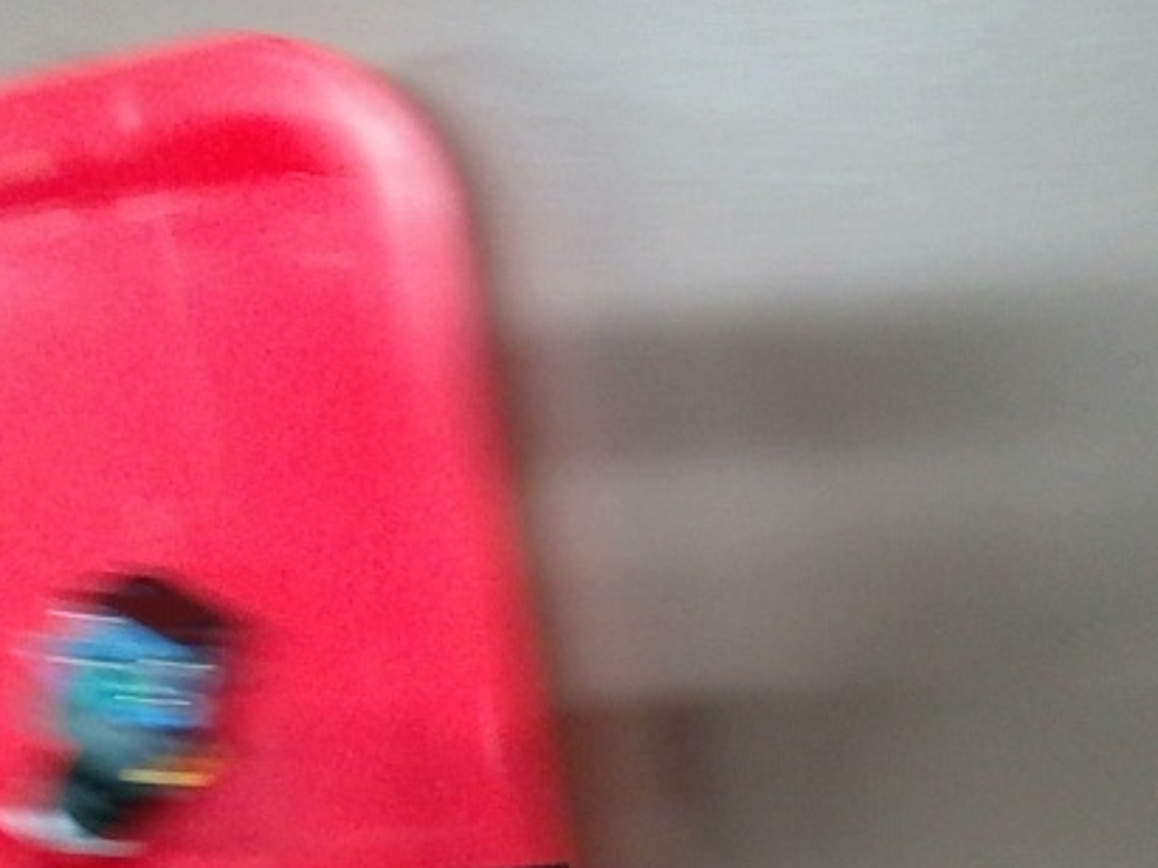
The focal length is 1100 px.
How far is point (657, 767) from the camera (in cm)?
26.4
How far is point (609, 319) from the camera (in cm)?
22.8
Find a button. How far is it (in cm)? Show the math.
Pixel: (116, 711)
Endpoints: (90, 854), (155, 575)
Span in the image = √((155 - 90)² + (854 - 575)²) = 286 px
Physical span ≈ 7.7 cm
Distance = focal length × physical span / span in the image = 1100 × 7.7 / 286 = 29.6 cm
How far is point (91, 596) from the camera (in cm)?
27.6
